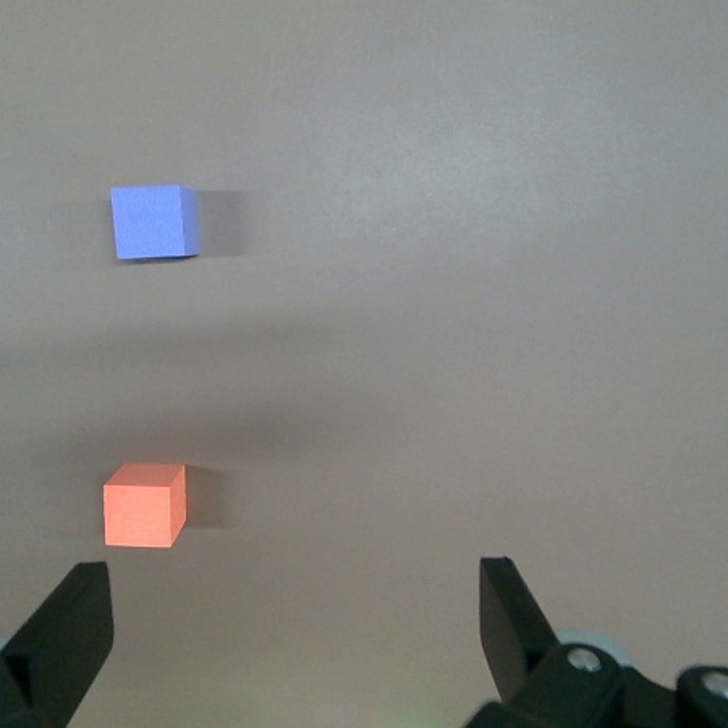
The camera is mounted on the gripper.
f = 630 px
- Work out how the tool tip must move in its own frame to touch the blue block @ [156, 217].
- left by 13.9 cm, up by 12.2 cm and forward by 38.3 cm
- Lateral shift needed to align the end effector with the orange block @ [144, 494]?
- left by 16.1 cm
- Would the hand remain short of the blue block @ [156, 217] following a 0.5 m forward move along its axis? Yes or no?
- no
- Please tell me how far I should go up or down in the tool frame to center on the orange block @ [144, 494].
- down by 12.6 cm
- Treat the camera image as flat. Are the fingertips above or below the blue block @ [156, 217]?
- below
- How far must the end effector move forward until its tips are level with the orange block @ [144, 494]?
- 39.7 cm
